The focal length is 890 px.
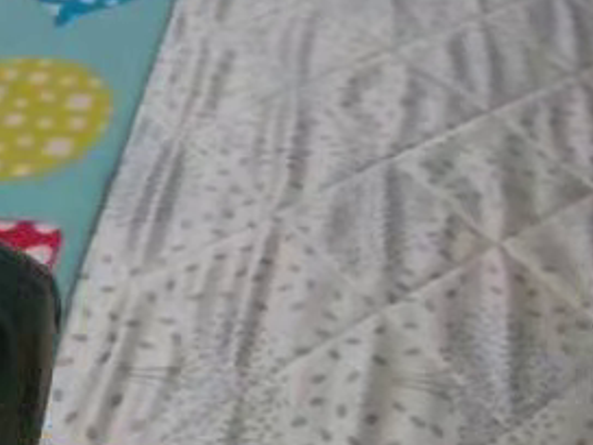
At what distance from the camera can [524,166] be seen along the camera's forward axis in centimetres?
61.5

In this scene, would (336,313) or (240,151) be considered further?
(240,151)

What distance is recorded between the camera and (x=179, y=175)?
57.3cm

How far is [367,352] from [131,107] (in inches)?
9.92

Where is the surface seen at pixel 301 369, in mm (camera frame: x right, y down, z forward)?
(3, 80, 475)

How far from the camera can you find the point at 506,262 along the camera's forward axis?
54.8 centimetres

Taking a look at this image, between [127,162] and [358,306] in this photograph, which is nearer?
[358,306]

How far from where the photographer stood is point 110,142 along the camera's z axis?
0.588 metres

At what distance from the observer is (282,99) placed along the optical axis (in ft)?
2.105

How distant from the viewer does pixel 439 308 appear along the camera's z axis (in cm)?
51.7

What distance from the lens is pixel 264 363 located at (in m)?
0.476

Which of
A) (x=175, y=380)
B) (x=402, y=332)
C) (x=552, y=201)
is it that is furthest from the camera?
(x=552, y=201)

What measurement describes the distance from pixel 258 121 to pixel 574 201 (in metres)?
0.221

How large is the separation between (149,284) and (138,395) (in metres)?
0.075

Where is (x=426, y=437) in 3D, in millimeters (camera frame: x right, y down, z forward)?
(67, 112, 454)

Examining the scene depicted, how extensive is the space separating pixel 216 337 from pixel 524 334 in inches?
6.95

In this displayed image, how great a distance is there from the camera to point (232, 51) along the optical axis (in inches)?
26.70

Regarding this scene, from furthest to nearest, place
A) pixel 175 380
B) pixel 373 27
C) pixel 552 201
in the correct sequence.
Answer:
pixel 373 27, pixel 552 201, pixel 175 380

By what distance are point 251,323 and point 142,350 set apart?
6.3cm

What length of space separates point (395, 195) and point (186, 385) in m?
0.200

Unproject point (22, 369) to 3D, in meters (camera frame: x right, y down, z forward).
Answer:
(-0.027, 0.014, 0.084)

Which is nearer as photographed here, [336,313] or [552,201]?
[336,313]

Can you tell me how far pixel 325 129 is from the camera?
2.040ft
